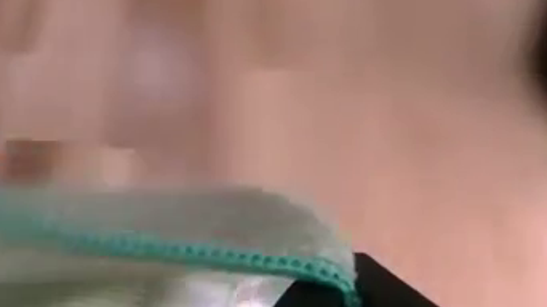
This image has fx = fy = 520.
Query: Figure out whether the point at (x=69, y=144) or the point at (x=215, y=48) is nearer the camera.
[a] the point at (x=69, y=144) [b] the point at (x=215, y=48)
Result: [a]
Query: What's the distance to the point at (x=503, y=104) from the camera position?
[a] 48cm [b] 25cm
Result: [b]
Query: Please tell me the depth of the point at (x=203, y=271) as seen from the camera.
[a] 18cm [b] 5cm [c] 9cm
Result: [a]
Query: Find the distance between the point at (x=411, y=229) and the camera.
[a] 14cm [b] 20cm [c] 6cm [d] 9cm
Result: [b]
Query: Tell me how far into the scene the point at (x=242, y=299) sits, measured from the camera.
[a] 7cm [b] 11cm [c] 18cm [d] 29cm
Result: [c]
